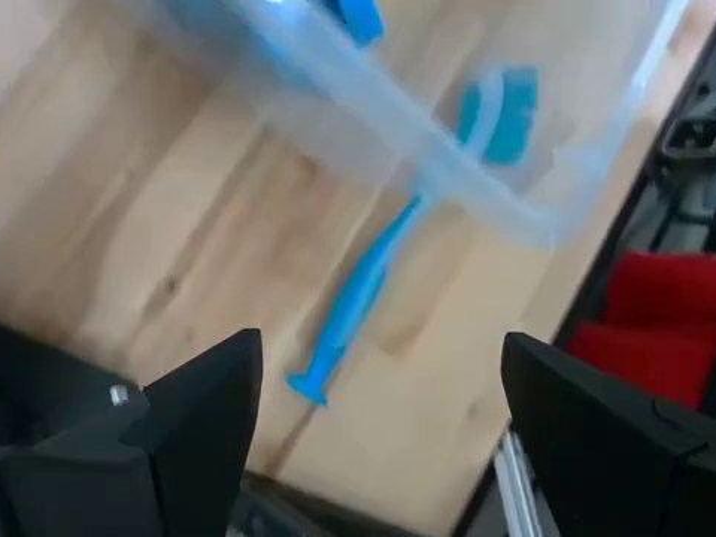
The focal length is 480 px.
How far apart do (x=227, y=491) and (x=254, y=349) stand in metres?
0.026

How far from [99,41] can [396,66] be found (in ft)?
0.553

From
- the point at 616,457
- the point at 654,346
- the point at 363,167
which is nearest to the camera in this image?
the point at 616,457

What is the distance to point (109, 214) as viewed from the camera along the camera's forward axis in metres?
0.233

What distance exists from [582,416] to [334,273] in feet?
0.770

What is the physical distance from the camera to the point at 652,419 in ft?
0.223

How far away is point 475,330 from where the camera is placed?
1.253ft

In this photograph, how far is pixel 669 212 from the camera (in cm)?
215.9

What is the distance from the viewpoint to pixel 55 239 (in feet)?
0.731

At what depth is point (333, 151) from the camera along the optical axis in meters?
0.292

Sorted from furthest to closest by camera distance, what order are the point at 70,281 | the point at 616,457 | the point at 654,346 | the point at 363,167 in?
the point at 654,346
the point at 363,167
the point at 70,281
the point at 616,457

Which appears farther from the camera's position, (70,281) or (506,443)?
(506,443)

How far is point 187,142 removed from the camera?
247mm

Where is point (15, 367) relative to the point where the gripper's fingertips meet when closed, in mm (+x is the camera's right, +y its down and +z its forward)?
(-155, 23, 92)

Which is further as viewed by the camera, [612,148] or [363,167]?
[612,148]

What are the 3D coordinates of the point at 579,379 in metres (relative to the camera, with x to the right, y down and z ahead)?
(0.037, 0.019, 0.082)

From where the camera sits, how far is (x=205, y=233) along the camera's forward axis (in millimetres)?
259

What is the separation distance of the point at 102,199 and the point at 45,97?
0.162ft

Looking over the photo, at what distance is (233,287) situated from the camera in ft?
0.895

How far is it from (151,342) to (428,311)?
189 millimetres

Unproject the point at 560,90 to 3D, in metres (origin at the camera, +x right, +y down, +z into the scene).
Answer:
(0.161, -0.143, 0.389)

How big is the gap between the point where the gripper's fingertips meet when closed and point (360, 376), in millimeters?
227

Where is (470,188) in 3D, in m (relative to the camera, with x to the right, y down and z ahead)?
(0.082, -0.058, 0.355)

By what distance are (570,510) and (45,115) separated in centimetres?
24.6

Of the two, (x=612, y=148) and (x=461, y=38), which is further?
(x=612, y=148)

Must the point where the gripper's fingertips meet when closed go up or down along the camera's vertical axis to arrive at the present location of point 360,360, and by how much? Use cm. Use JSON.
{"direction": "down", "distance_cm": 4.2}

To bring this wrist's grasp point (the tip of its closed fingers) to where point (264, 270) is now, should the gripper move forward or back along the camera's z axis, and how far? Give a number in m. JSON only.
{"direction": "forward", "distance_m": 0.172}
